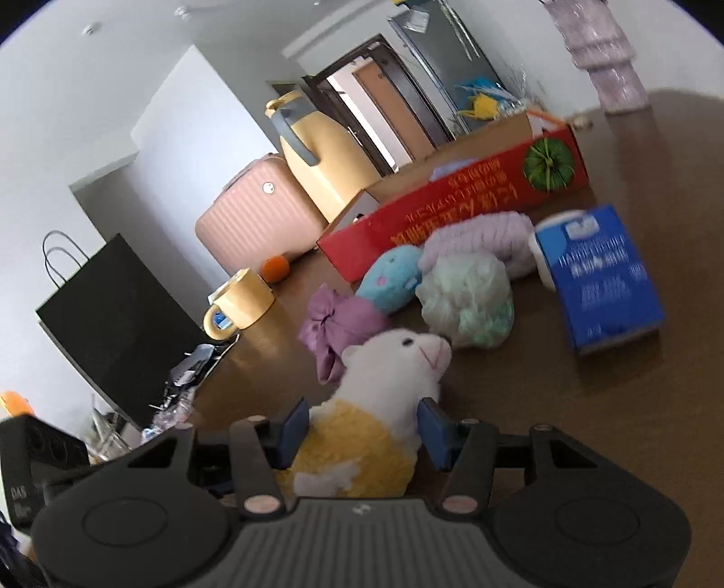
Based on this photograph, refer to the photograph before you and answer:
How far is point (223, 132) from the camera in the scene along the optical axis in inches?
100.53

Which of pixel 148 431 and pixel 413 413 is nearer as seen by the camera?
pixel 413 413

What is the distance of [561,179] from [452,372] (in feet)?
0.788

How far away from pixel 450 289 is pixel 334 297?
120mm

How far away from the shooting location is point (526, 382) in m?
0.169

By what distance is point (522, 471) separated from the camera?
13.0 centimetres

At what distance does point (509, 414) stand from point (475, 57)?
10.498ft

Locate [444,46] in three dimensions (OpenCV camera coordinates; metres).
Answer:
(0.713, -2.427, 2.113)

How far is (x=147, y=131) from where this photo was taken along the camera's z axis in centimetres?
262.9

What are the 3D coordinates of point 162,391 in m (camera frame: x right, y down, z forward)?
(-0.400, 0.132, 0.584)

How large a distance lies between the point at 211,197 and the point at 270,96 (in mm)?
1244

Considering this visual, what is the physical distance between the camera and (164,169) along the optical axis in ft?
9.514

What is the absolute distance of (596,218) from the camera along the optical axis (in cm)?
14.6

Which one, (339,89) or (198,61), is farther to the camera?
(339,89)

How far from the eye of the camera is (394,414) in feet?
0.478

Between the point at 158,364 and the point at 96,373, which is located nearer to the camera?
the point at 96,373

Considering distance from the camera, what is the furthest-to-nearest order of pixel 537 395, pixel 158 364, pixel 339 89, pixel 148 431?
pixel 339 89 → pixel 158 364 → pixel 148 431 → pixel 537 395

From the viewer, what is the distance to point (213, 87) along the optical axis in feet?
7.459

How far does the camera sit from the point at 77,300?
47.6 cm

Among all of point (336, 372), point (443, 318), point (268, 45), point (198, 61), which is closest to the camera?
point (443, 318)

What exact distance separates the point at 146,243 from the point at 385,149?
3.667 m

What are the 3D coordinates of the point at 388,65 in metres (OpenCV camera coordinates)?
(0.360, -3.547, 3.589)

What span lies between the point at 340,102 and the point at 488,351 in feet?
16.255
